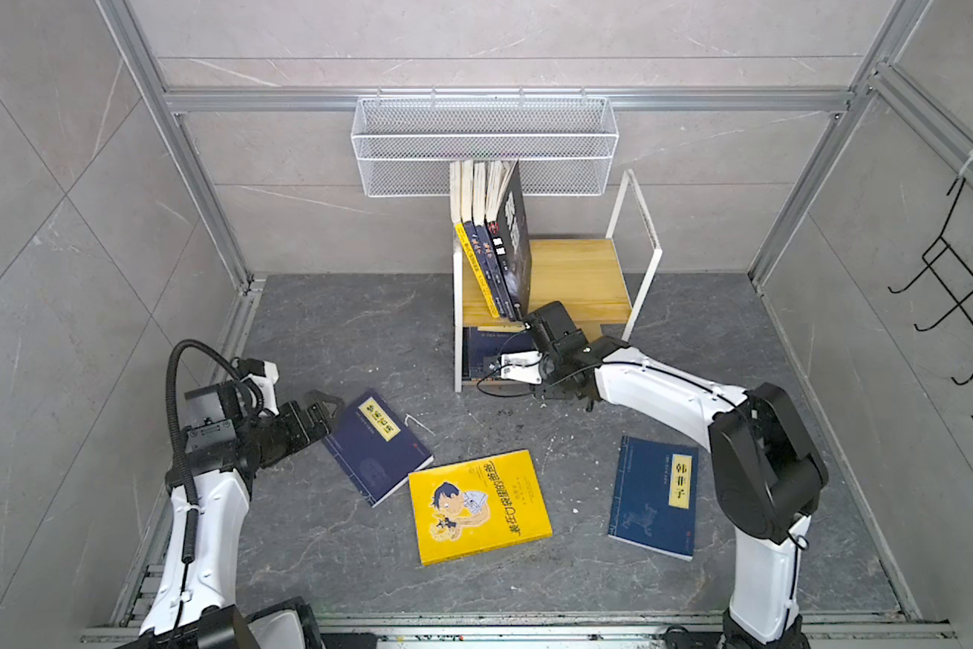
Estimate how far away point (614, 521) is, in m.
0.876
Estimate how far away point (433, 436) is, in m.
0.981
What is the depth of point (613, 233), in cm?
100.6
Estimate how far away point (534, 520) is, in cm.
86.8
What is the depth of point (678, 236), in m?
1.201
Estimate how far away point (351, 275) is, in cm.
124.1
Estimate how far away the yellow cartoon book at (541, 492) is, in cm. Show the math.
Endpoints: (528, 450), (554, 534)
Physical span ~ 14.4 cm
Span in pixels = sqrt((554 - 528)**2 + (534 - 450)**2) = 88 px
Focal length ~ 540 px
Depth = focal length * physical span / span in pixels = 540 * 14.4 / 88 = 88.4 cm
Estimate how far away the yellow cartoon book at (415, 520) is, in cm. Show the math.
Endpoints: (408, 473), (422, 566)
Physical span ~ 14.9 cm
Span in pixels = sqrt((422 - 408)**2 + (566 - 473)**2) = 94 px
Depth = focal length * physical span / span in pixels = 540 * 14.9 / 94 = 85.6 cm
